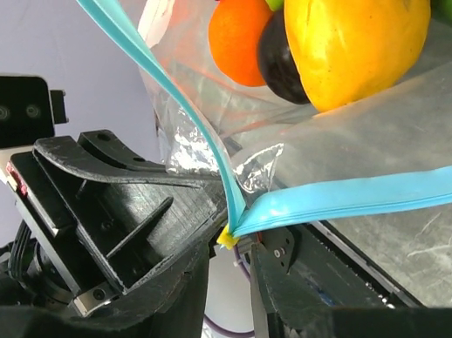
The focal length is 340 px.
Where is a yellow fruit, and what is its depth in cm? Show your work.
Location: (352, 47)
Edge pixels: (293, 55), (418, 55)
Size in the image = 418 - 293 = 125 px
Real size ≈ 6.3 cm
Distance from the camera = focal length · real size / size in the image = 340 · 6.3 / 125 = 17.1 cm
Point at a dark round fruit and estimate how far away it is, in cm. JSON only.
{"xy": [275, 61], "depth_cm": 21.8}
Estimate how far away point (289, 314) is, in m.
0.074
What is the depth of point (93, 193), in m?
0.190
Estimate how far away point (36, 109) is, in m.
0.213
